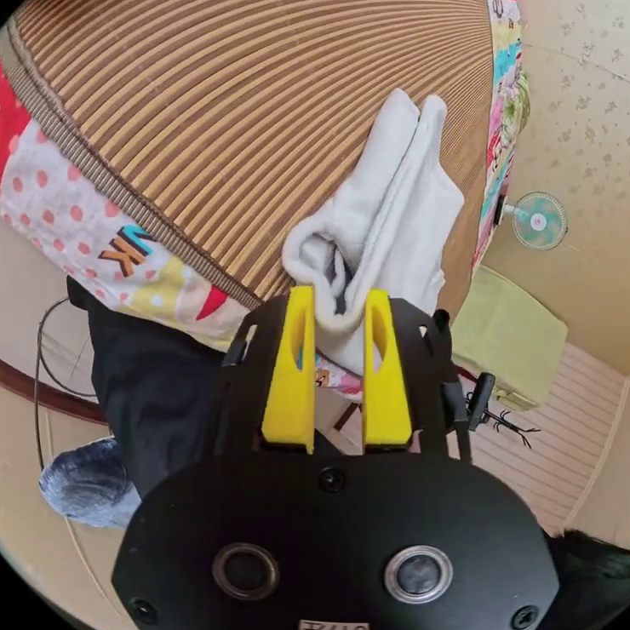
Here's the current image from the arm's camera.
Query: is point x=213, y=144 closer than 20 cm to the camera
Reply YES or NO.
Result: YES.
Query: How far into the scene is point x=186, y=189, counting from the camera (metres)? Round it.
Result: 0.12 m, roughly.
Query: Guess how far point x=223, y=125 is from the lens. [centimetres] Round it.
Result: Its depth is about 12 cm.
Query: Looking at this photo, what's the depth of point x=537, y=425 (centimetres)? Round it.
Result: The camera is 153 cm from point x=537, y=425.
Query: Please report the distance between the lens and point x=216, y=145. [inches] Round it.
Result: Depth: 5 in.
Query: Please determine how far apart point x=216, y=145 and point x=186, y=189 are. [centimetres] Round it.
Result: Looks like 3 cm.
